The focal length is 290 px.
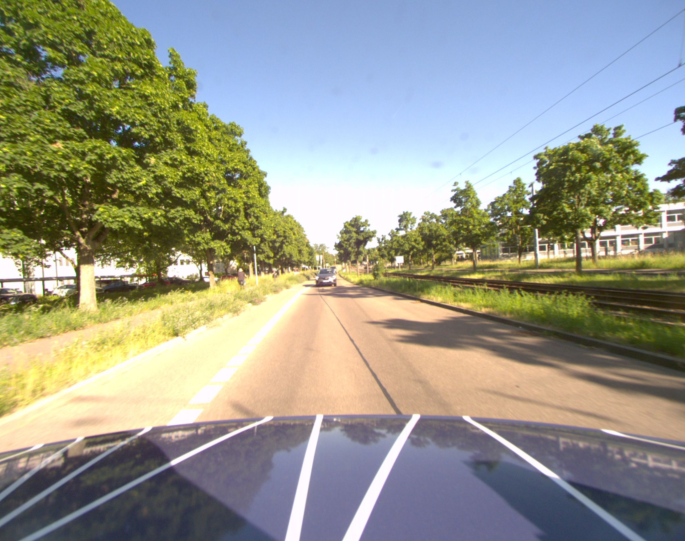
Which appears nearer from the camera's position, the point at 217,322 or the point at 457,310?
the point at 217,322

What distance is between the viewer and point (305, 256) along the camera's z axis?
225 feet

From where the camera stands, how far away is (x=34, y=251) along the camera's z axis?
735cm

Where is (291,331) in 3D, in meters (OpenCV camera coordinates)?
(-1.44, 1.68, 7.78)

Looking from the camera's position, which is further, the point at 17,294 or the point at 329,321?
the point at 17,294

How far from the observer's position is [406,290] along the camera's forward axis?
48.4ft

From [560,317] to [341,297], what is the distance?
1055cm

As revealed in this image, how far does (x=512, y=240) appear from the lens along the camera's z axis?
1768 inches

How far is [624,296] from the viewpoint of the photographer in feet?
40.9

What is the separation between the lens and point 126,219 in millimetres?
8641

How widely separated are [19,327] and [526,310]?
13331 mm

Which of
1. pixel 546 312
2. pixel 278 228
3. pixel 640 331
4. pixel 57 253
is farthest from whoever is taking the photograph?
pixel 278 228

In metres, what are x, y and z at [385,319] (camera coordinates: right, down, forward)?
(1.30, 1.54, 9.08)

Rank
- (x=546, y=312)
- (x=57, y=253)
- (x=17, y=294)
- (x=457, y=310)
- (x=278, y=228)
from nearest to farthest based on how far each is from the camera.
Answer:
1. (x=546, y=312)
2. (x=457, y=310)
3. (x=57, y=253)
4. (x=17, y=294)
5. (x=278, y=228)

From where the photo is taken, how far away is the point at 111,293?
24.6 metres

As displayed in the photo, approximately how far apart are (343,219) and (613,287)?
96.9ft

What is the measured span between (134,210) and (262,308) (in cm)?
622

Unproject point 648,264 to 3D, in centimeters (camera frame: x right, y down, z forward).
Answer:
(2526, -49, 2592)

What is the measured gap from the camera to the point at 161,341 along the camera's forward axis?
642 cm

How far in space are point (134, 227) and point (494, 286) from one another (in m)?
19.1

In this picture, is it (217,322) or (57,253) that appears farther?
(57,253)

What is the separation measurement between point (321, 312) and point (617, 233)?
77445 mm

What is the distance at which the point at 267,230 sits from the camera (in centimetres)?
2167
